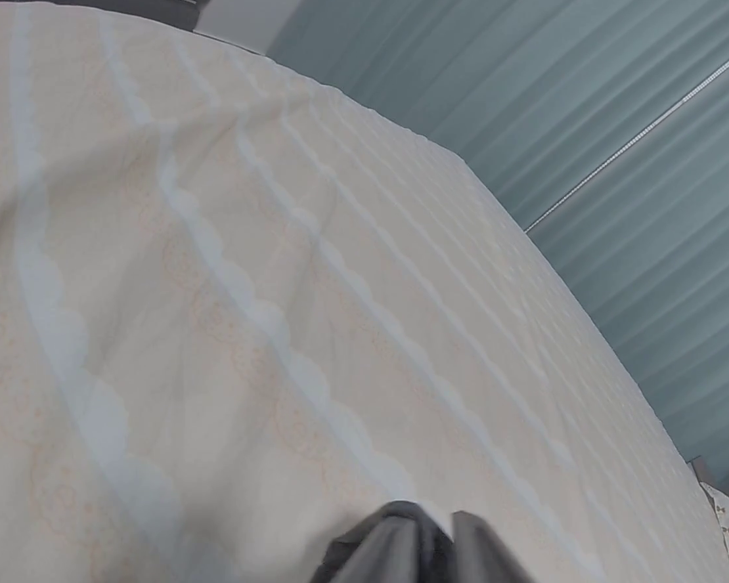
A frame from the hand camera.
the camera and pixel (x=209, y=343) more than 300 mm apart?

No

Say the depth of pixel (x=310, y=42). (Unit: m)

Estimated at 1.688 m.

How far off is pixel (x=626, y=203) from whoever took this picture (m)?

Roughly 1.001 m from the viewpoint.

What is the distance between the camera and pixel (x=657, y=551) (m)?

Roughly 0.223 m from the viewpoint.

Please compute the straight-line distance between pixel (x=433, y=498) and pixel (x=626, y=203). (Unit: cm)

Estimated: 132.3 cm.

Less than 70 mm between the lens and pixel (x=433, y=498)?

No

